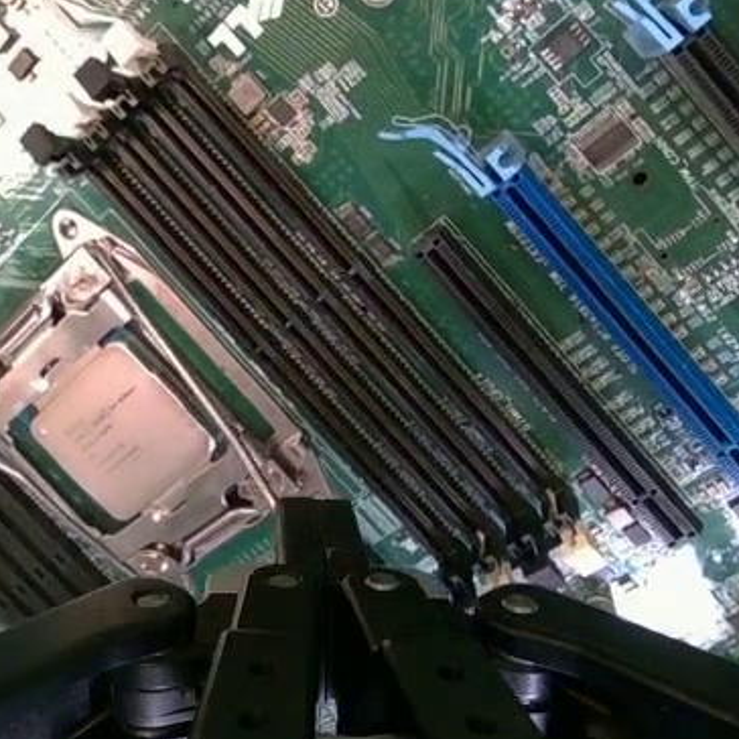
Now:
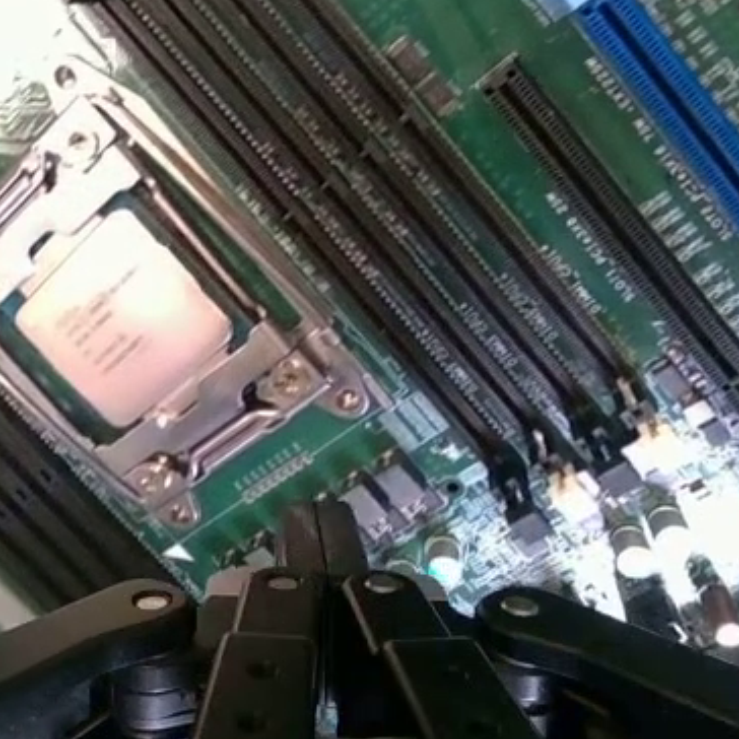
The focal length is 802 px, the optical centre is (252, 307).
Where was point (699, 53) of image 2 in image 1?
[600, 219]
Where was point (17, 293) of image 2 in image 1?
[31, 406]
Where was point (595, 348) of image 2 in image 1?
[524, 462]
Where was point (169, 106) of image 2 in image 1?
[156, 254]
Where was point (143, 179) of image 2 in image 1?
[135, 316]
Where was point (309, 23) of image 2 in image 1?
[269, 192]
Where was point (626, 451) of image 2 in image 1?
[552, 554]
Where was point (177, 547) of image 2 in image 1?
hidden
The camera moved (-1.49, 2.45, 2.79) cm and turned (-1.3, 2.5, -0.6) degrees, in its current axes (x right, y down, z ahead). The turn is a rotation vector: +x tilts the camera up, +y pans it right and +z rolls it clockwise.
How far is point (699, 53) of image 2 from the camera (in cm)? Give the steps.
Same point in image 1: (600, 219)
Lens distortion: small
Without the rotation = (600, 219) rotated by (1.3, -2.5, 0.6) degrees = (561, 206)
Disparity in y = 206 - 53 = 153 px
Pixels from centre = 206 - 307 = -101 px
Depth = (focal length * move down - pixels from centre * move ahead) / disparity = (802 * 2.45 - (-101) * 2.79) / 153 = (1964.9 - (-281.79)) / 153 = 2246.69 / 153 = 14.7 cm
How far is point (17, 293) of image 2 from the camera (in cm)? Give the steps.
Same point in image 1: (31, 406)
Lens distortion: small
Without the rotation = (31, 406) rotated by (1.3, -2.5, 0.6) degrees = (-7, 386)
Disparity in y = 386 - 293 = 93 px
Pixels from centre = 386 - 307 = 79 px
Depth = (focal length * move down - pixels from centre * move ahead) / disparity = (802 * 2.45 - 79 * 2.79) / 93 = (1964.9 - 220.41) / 93 = 1744.49 / 93 = 18.8 cm
